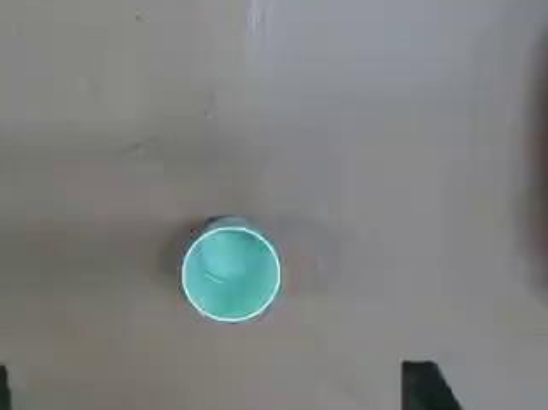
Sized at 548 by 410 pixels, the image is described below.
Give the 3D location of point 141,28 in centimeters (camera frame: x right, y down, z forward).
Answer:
(-11.5, -15.4, 56.3)

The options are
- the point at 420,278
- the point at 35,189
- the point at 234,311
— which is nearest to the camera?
the point at 234,311

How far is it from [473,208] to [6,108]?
0.428m

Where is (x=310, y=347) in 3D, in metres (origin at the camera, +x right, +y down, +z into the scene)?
(0.033, 0.130, 0.633)

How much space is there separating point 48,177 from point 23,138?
4.1 cm

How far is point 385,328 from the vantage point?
0.634m

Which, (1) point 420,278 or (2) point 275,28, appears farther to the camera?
(1) point 420,278

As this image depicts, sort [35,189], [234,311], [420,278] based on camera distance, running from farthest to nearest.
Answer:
[420,278], [35,189], [234,311]

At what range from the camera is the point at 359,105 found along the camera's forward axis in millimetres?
590

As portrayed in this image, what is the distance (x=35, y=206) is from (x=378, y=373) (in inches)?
13.80

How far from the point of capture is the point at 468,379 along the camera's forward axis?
650mm

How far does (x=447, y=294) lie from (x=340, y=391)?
13.5 cm

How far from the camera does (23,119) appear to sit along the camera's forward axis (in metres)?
0.572

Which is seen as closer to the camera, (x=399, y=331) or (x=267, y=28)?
(x=267, y=28)

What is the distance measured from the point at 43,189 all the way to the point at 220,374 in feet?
0.771

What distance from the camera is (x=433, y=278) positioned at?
2.057 feet

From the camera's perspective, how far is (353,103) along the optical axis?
58.9 cm

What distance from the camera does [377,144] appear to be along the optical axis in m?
0.598

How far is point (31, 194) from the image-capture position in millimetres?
586

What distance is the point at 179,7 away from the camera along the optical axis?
0.561 m

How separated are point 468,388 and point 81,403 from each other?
14.21 inches

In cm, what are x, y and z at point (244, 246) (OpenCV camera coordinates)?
(-2.6, 3.4, 58.3)

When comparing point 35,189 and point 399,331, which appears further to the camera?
point 399,331
